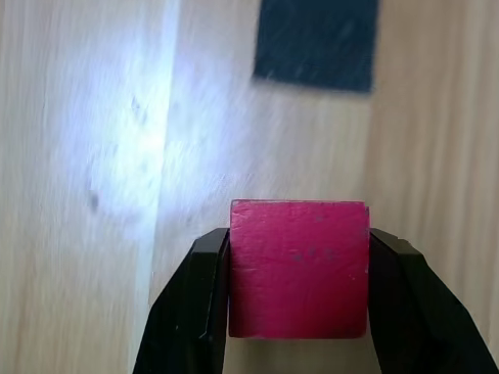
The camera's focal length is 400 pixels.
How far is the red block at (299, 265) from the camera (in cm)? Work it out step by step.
Actual span ≈ 4.0 cm
Opposite edges: (298, 337), (300, 201)
Span in the image = sqrt((300 - 298)^2 + (337 - 201)^2) = 136 px
Distance from the camera = focal length * actual span / span in the image = 400 * 4.0 / 136 = 11.8 cm
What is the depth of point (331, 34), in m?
0.17
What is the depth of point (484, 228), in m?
0.16
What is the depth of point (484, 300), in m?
0.16
